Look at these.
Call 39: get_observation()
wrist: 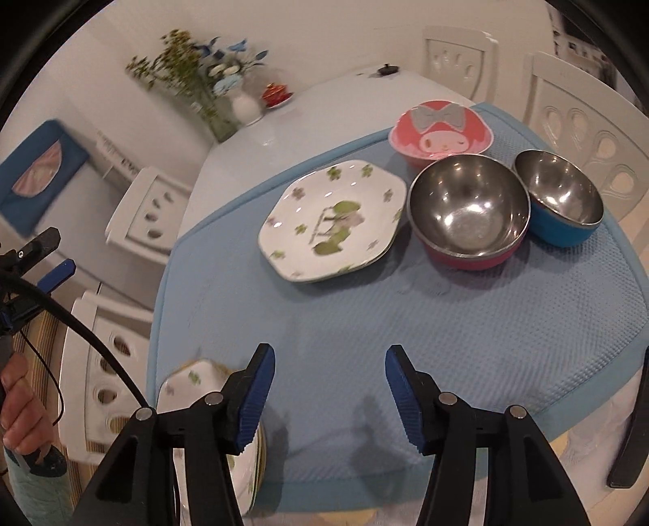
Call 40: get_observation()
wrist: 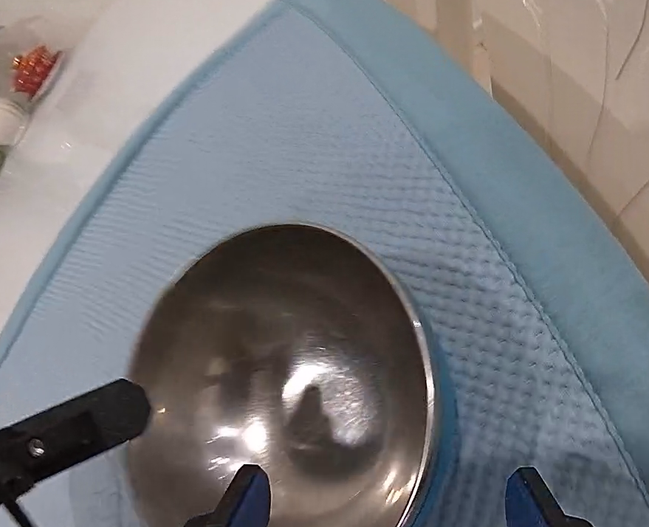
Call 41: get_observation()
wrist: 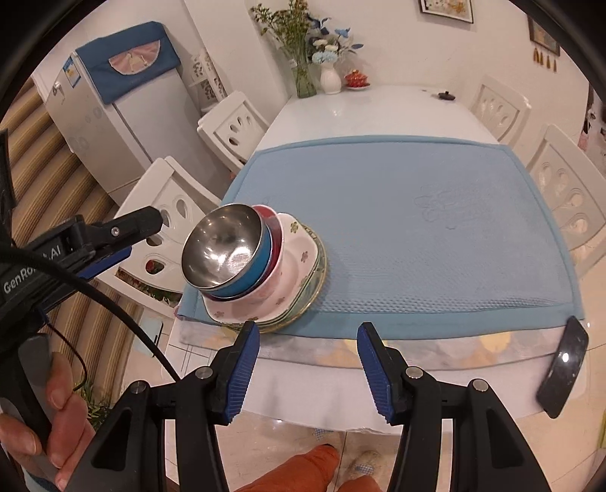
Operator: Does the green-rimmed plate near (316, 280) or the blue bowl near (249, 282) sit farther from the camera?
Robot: the green-rimmed plate
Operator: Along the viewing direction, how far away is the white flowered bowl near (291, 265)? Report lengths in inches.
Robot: roughly 13.6 in
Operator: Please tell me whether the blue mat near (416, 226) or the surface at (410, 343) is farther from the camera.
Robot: the blue mat near (416, 226)
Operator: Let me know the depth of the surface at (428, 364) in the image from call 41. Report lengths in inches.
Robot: roughly 9.8 in
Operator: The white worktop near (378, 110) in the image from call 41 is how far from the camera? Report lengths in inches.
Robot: roughly 25.3 in
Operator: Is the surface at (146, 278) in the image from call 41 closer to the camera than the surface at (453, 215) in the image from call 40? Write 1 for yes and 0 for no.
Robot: 0
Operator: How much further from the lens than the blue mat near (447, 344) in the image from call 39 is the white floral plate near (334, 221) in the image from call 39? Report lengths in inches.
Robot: roughly 4.6 in
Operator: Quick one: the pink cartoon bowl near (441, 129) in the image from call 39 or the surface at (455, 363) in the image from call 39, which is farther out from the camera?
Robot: the pink cartoon bowl near (441, 129) in the image from call 39
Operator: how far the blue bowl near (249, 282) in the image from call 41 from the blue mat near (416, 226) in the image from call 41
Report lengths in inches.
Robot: roughly 11.0 in
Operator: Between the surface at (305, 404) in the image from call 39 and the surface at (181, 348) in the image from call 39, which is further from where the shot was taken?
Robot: the surface at (181, 348) in the image from call 39
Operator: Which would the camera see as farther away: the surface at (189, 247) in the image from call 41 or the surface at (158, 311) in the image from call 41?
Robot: the surface at (158, 311) in the image from call 41
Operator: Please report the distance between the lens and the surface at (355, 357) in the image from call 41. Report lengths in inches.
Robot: roughly 11.0 in
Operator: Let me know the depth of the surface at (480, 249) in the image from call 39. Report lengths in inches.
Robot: roughly 8.8 in
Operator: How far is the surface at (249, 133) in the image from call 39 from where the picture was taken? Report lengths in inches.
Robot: roughly 27.2 in
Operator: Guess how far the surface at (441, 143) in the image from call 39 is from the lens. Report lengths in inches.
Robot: roughly 11.6 in
